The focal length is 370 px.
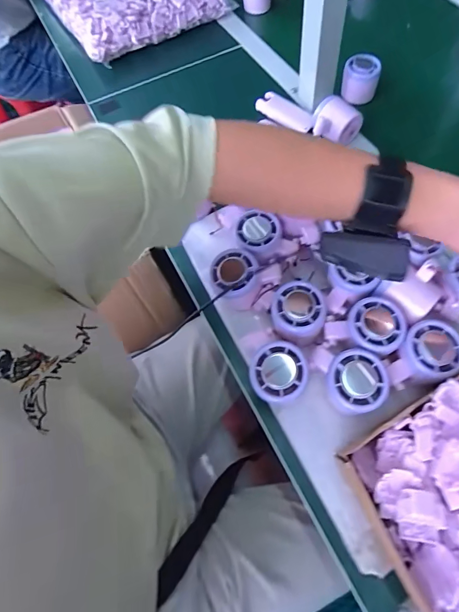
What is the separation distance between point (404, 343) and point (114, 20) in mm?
695

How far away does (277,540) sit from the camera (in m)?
0.495

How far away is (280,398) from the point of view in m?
0.355

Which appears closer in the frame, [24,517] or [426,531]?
[24,517]

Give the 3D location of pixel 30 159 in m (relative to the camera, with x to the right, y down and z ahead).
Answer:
(-0.119, -0.091, 0.228)

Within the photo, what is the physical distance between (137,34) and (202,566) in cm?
82.1

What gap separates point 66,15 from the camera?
675 mm

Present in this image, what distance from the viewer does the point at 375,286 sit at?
14.95 inches

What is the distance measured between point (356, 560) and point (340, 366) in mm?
158

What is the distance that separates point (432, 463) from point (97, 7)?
0.847 meters

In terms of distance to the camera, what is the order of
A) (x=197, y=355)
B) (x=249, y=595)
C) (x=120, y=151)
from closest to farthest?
(x=120, y=151) < (x=249, y=595) < (x=197, y=355)

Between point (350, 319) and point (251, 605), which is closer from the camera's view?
point (350, 319)

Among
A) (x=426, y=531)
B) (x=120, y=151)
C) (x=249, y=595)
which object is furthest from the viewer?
(x=249, y=595)

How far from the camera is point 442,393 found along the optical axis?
1.031 feet

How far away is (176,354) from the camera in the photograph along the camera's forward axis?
593 millimetres

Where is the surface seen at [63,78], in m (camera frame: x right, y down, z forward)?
(-0.490, -0.686, 1.071)

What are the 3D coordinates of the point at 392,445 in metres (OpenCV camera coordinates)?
(0.142, 0.115, 0.333)

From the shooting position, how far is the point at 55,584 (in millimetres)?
279

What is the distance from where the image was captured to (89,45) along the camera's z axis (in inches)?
25.26

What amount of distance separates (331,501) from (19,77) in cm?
126.8

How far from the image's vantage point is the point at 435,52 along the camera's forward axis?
2.144 ft

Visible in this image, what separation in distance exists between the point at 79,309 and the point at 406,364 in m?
0.299

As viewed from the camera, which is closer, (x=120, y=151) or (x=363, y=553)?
(x=120, y=151)
